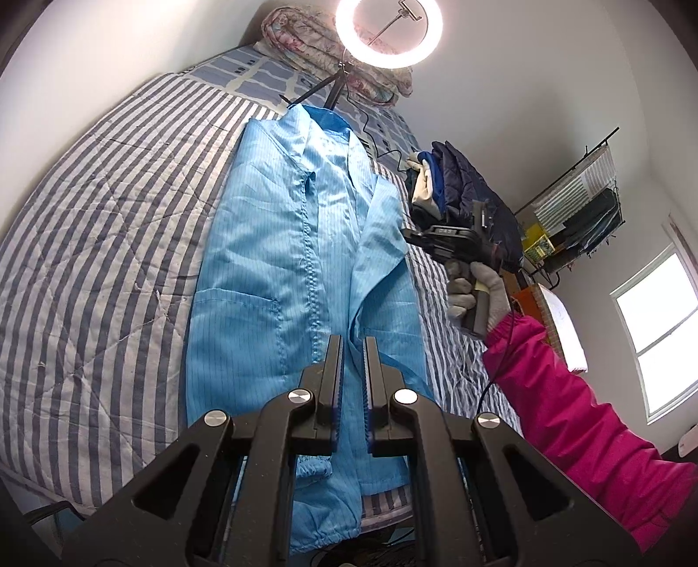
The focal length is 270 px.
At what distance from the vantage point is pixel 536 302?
153.8cm

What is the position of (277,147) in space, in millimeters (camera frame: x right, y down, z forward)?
(-122, -232, 412)

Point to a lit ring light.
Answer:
[388,33]

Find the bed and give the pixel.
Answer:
[91,244]

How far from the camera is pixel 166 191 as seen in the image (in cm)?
26.2

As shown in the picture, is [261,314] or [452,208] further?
[452,208]

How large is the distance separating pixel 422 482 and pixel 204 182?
378mm

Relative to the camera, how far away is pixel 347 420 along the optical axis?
0.259 meters

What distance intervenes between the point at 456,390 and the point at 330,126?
0.627 m

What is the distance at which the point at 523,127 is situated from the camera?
1499 millimetres

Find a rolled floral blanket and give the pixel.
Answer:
(301, 37)

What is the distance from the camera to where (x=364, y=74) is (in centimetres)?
91.9

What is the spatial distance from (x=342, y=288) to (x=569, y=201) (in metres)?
2.322

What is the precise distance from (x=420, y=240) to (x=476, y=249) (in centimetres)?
10.7

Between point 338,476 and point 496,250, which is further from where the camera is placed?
point 496,250

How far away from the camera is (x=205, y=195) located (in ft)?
0.980

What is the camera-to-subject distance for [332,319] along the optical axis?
1.016 ft

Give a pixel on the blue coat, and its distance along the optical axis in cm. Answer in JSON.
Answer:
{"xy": [279, 269], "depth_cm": 30.5}

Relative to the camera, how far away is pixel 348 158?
1.782 ft

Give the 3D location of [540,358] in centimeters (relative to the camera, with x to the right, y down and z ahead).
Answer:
(26.2, 10.4, 29.5)

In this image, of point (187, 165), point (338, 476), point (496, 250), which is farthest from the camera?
point (496, 250)
